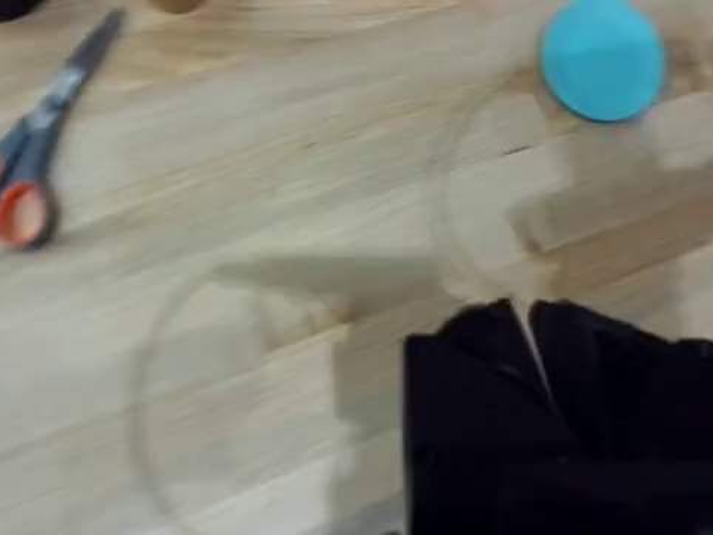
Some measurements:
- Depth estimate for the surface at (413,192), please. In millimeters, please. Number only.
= 450
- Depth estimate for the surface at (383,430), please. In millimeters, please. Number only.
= 429
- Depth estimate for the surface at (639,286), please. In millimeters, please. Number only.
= 457
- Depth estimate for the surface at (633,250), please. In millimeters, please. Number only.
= 460
